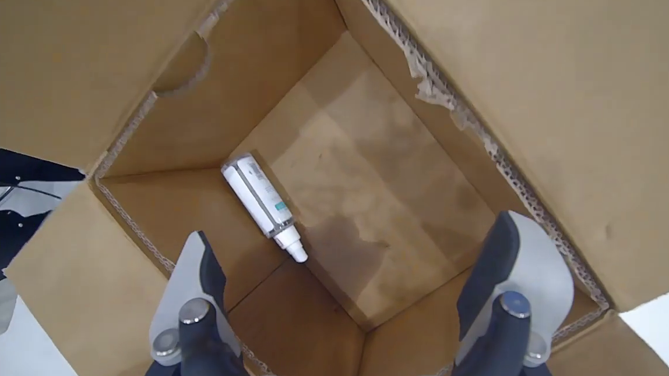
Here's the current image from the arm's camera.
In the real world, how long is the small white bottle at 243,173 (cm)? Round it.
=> 14 cm
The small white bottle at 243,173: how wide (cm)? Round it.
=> 4 cm
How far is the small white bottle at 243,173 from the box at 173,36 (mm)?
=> 163 mm
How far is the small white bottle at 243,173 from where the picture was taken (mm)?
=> 307 mm
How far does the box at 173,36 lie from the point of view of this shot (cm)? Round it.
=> 16 cm
